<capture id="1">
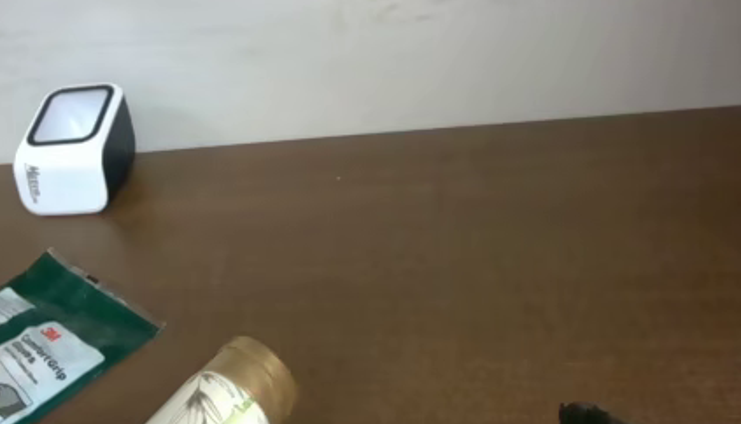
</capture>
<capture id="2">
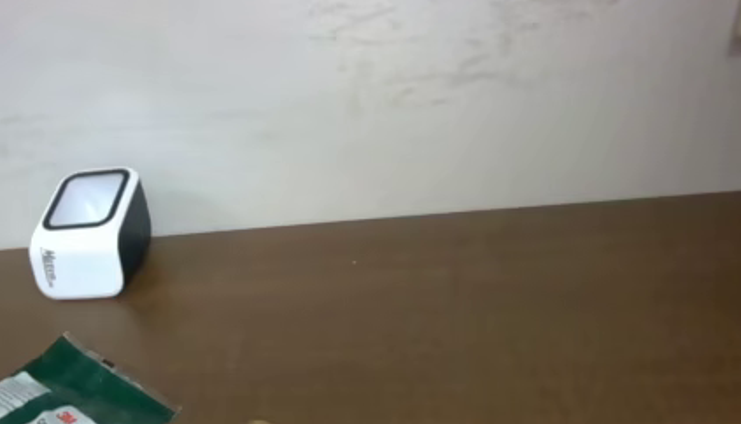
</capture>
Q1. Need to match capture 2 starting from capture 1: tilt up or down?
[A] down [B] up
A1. [B]

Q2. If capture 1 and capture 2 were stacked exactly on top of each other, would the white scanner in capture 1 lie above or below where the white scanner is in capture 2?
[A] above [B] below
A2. [A]

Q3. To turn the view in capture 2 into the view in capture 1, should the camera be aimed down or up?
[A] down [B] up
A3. [A]

